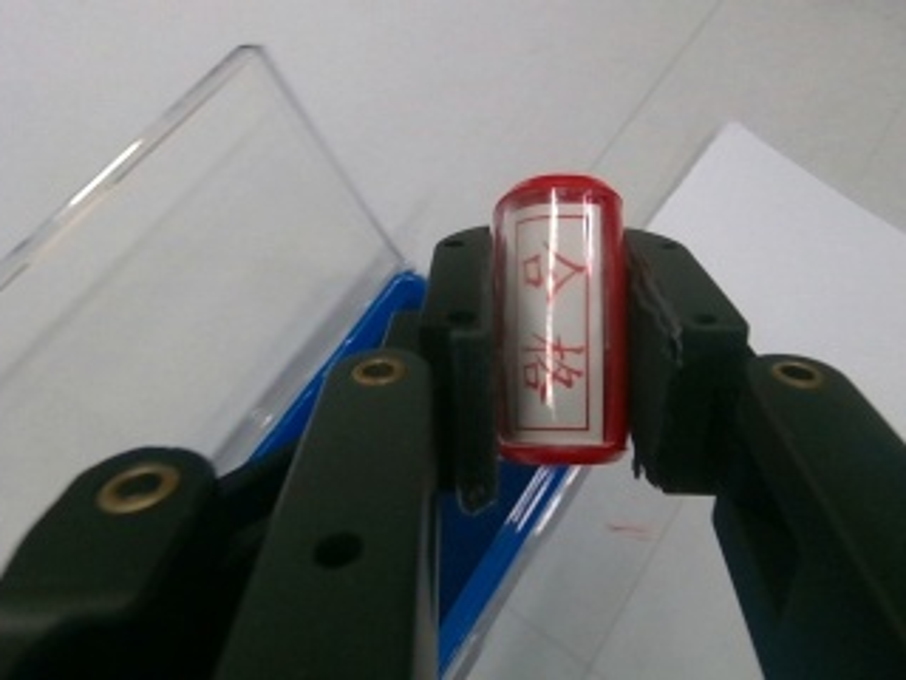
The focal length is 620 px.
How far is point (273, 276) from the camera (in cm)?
22.0
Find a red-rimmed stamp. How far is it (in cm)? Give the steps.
Position in the image: (559, 324)
Edge pixels: (559, 177), (559, 463)
Size in pixels = 463 − 177 = 286 px
Actual size ≈ 4.7 cm
Distance from the camera = focal length × actual size / size in pixels = 620 × 4.7 / 286 = 10.2 cm
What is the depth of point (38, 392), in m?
0.20
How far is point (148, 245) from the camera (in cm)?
22.2
